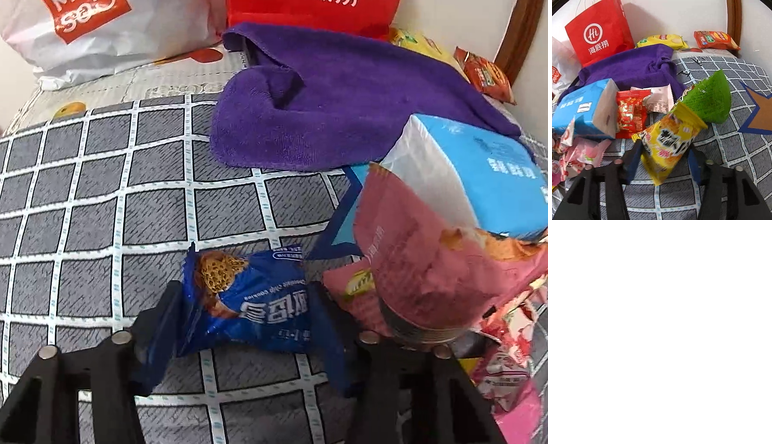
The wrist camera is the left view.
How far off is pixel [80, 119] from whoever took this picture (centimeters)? 16.0 cm.
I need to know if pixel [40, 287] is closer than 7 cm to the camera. Nope.
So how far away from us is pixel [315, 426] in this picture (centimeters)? 9.1 cm.
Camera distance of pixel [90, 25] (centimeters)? 16.4 cm.
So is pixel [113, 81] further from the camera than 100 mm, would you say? Yep.
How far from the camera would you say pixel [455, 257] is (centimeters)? 7.4 cm.
